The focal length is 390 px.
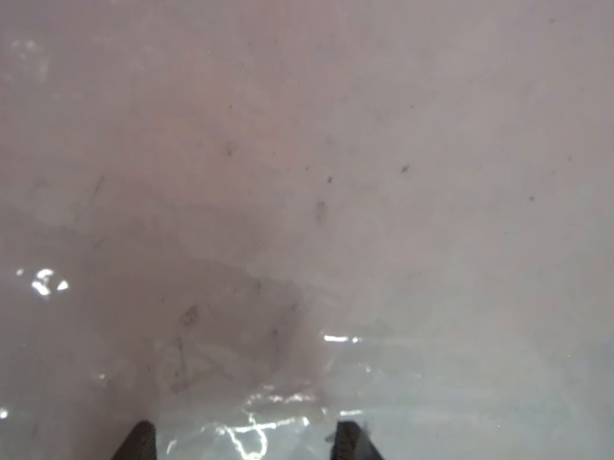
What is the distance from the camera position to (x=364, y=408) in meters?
0.116

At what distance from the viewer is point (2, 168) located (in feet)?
0.246

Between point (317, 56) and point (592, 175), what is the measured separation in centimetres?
9.7

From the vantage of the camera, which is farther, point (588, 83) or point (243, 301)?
point (588, 83)

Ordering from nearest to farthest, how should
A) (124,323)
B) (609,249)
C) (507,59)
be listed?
(124,323), (507,59), (609,249)

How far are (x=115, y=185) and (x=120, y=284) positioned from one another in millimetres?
22

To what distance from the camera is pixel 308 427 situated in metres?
0.109

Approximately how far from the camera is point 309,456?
0.110m

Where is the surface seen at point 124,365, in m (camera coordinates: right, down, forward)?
(-0.045, 0.031, 0.088)

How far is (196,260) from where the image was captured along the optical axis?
94 mm

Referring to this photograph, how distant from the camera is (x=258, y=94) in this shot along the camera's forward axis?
97 millimetres

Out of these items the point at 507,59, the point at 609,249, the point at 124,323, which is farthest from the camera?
the point at 609,249

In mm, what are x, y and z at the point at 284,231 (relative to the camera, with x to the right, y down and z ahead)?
(-7, 0, 102)

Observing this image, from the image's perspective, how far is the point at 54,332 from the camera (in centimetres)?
8.2

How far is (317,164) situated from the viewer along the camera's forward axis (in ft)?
0.343

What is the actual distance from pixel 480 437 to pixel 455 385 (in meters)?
0.020

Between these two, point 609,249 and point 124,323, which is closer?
point 124,323

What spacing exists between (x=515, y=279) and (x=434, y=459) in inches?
2.23

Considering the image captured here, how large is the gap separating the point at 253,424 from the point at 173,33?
95 millimetres

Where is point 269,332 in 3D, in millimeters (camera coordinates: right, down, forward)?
(-11, 25, 103)

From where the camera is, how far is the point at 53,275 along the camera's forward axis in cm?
8.1

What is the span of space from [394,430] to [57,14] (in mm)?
134

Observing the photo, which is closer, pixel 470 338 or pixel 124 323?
pixel 124 323
